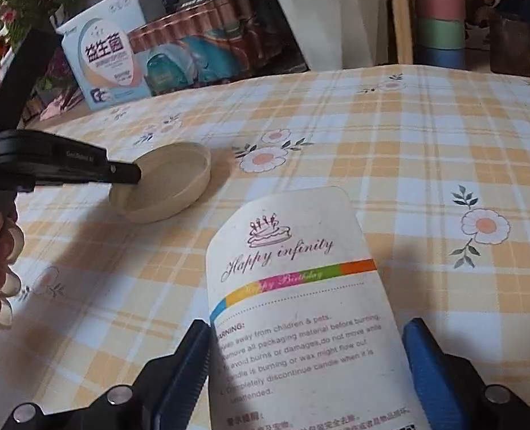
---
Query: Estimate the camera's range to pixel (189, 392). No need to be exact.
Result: 9 centimeters
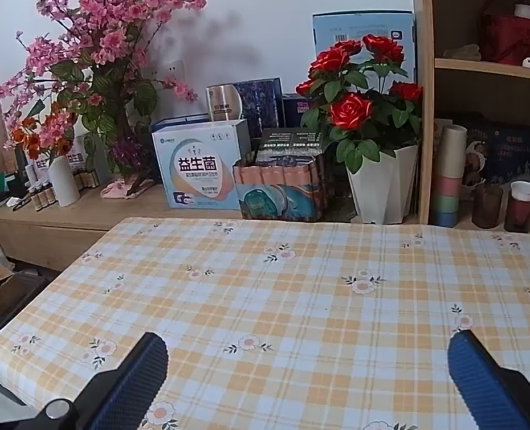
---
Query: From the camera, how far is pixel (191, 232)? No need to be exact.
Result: 81 centimeters
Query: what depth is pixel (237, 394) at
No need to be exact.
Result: 40 centimeters
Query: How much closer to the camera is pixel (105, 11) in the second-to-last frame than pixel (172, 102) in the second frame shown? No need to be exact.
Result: 65 centimeters
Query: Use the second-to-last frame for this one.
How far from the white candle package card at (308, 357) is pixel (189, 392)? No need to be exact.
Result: 4 centimeters
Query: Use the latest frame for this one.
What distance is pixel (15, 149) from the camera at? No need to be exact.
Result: 160 centimeters
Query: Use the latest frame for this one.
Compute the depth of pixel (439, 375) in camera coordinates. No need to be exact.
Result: 36 centimeters
